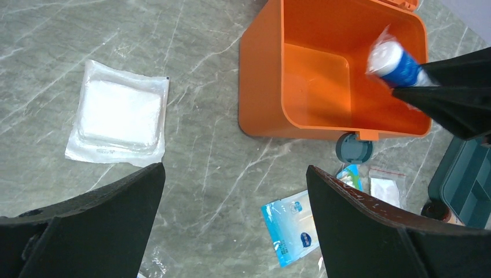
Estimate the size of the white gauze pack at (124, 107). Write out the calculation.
True size ≈ 10.5 cm
Opposite edges: (112, 162), (132, 73)
Size in pixels = √((132 - 112)² + (162 - 73)²) = 91 px
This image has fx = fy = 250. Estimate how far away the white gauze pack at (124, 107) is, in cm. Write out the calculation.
Depth = focal length × true size / size in pixels = 250 × 10.5 / 91 = 28.8 cm
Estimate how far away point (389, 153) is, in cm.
45.4
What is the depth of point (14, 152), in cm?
24.8
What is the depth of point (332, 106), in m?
0.408
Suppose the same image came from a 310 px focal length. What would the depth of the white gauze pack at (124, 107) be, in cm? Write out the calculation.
Depth = focal length × true size / size in pixels = 310 × 10.5 / 91 = 35.8 cm
